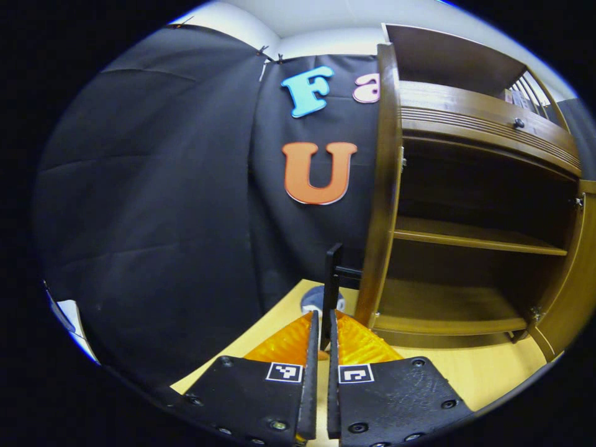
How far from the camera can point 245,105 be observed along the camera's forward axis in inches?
28.11

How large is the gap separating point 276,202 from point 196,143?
46.7 cm

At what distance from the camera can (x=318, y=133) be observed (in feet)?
2.69

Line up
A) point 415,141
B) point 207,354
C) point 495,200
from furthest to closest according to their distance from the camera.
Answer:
point 207,354 > point 495,200 > point 415,141

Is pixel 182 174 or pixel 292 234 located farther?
pixel 292 234

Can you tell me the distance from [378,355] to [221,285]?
0.83m

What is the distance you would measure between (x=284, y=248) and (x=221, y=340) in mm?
635

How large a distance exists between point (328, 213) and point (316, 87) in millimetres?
741

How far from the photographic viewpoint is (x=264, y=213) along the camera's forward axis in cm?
95.7

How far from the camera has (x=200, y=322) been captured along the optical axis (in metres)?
0.69

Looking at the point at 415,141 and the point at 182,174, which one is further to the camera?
the point at 182,174

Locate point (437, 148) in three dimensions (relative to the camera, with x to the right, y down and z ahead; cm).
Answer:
(29.2, -19.1, 32.2)

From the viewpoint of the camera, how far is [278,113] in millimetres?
831

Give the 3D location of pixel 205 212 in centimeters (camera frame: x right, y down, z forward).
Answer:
(-35.3, -4.9, 69.2)

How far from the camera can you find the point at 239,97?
0.68 m

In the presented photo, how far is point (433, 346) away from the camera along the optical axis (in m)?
0.35

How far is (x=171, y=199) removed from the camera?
0.58 meters

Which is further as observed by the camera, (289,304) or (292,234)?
(292,234)

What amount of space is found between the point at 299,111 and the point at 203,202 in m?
0.64

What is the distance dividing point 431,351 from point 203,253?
848mm

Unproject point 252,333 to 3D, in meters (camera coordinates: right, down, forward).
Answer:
(-0.149, 0.359, 0.489)

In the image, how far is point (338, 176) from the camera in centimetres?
82.2

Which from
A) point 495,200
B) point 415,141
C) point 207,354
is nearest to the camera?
point 415,141
